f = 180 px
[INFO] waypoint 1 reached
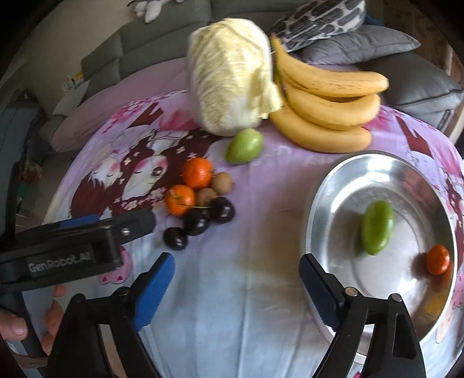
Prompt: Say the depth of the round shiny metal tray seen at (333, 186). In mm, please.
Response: 166mm

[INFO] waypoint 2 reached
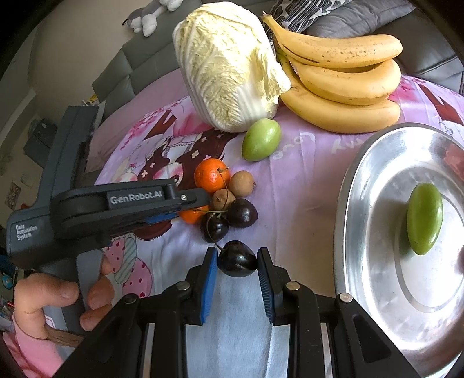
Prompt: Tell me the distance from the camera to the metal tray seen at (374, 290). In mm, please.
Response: 93mm

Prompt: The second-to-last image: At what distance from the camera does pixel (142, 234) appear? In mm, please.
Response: 116mm

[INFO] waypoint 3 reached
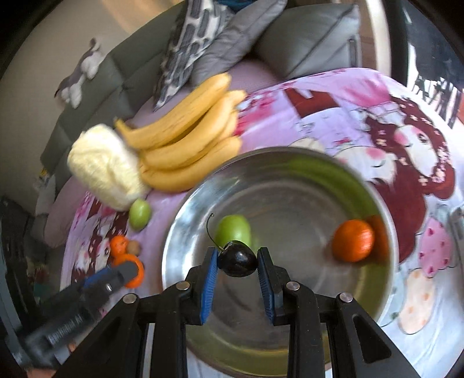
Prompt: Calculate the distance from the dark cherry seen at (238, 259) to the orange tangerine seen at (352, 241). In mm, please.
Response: 93mm

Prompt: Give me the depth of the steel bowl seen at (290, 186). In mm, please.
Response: 197mm

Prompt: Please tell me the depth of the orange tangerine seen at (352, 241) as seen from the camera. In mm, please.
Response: 119mm

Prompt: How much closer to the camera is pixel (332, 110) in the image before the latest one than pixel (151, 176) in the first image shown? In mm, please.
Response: 95mm

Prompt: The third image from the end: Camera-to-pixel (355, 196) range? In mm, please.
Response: 174mm

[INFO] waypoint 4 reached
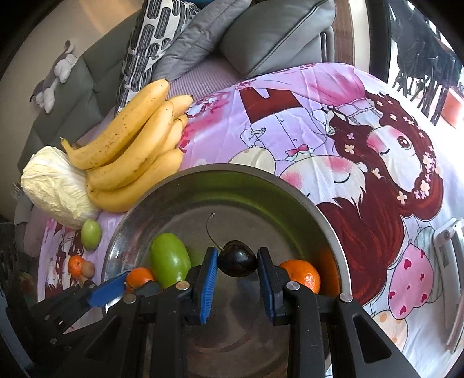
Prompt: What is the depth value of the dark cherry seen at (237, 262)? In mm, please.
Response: 111mm

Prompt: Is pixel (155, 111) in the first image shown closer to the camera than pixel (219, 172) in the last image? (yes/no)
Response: No

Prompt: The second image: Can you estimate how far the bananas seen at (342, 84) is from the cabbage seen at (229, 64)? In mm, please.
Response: 115mm

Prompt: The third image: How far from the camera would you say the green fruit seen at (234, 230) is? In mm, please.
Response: 166mm

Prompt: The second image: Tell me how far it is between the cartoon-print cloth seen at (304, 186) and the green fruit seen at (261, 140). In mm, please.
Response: 65mm

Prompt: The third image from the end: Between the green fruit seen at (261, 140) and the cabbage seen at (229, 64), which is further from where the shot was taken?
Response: The green fruit

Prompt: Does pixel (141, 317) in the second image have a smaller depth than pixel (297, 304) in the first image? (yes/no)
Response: Yes

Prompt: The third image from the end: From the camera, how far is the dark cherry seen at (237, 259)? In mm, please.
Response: 112mm

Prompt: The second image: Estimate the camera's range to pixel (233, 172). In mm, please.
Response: 205mm

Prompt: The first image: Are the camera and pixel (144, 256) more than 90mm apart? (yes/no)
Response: Yes

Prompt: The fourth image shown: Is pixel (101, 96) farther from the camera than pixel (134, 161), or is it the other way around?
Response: Pixel (101, 96)

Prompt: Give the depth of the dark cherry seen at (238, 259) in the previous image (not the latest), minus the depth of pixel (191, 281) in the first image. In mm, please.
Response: -55mm

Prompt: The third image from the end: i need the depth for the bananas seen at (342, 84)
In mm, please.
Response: 127mm

